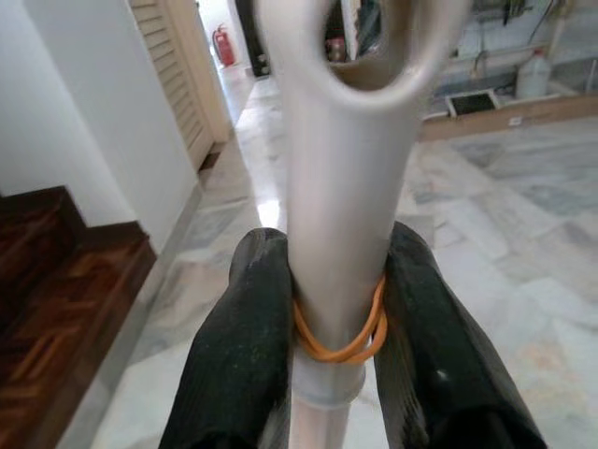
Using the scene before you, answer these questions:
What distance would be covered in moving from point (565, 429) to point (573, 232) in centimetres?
63.8

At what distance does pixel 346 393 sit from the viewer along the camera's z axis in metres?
0.10

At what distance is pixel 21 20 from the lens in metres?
0.92

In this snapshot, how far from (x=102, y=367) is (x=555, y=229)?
1.38m

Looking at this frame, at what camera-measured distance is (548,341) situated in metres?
0.91

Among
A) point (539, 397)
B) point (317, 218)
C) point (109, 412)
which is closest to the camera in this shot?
point (317, 218)

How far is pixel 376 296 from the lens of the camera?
0.08 m

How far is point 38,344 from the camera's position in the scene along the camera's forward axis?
0.95m

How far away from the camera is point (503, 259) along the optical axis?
1139mm

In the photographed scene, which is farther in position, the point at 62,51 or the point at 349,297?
the point at 62,51

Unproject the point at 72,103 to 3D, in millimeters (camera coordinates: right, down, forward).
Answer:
(-618, -324, 1029)

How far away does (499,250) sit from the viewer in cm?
117.6

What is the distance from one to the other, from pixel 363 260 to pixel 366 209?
1.1 centimetres

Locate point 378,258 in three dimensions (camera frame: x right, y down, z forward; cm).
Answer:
(1.5, 0.7, 7.3)

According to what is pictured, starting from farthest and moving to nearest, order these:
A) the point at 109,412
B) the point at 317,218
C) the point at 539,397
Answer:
the point at 109,412 → the point at 539,397 → the point at 317,218

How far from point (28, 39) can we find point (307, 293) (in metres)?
1.19

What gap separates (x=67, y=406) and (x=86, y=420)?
71mm

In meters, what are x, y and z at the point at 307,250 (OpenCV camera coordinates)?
(0.001, 0.005, 0.070)

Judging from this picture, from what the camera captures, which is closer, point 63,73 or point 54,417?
point 54,417

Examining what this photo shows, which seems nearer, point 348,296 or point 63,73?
point 348,296

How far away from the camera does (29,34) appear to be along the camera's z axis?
36.79 inches

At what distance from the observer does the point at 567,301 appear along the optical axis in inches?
38.68
